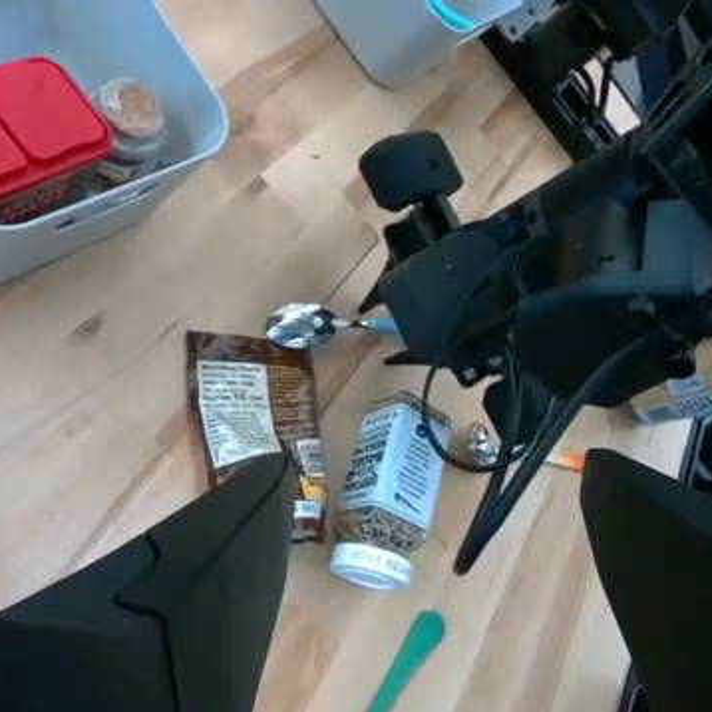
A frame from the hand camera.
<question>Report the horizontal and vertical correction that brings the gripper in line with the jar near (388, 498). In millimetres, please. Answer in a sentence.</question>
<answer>Adjust 8 mm left and 134 mm down.</answer>
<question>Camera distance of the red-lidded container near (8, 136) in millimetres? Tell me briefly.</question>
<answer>About 244 mm from the camera.</answer>
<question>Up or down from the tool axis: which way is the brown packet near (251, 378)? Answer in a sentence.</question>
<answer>Move down.</answer>
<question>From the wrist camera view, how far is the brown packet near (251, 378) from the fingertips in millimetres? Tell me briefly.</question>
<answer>272 mm in a straight line.</answer>
